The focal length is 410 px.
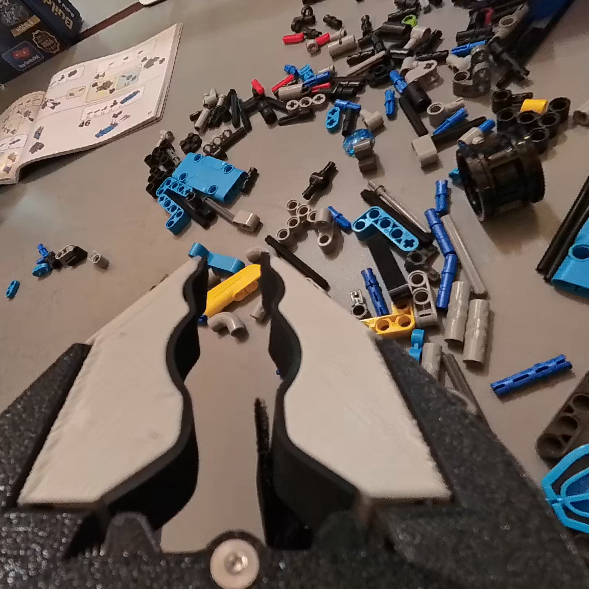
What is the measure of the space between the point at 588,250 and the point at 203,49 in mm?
319

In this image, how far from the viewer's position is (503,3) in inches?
9.09

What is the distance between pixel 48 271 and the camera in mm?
289

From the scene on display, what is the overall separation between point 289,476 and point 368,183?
6.50 inches

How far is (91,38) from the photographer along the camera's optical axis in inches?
18.13

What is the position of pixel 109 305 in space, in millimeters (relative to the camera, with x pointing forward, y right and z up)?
(250, -122, -7)

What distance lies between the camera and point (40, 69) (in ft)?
1.600

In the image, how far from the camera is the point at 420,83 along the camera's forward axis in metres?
0.229

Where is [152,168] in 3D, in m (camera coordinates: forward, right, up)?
(0.285, -0.105, 0.090)

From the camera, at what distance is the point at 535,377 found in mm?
148

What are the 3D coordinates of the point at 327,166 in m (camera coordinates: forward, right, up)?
(0.224, 0.014, 0.067)

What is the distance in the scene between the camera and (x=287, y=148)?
0.251 m

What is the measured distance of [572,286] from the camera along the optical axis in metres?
0.158

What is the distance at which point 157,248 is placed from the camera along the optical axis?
257 mm
